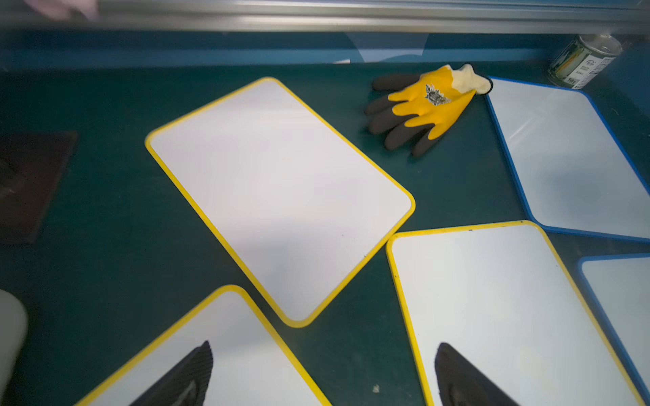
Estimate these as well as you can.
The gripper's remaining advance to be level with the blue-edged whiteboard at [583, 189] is 238mm.
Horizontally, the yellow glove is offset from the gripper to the right.
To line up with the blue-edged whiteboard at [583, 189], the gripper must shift right.
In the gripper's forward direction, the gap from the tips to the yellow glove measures 300mm.
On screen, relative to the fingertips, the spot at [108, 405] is lower.
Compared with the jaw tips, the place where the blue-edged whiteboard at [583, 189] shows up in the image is higher.
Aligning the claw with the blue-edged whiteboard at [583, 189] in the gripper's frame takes 370mm to the right and 26mm down.
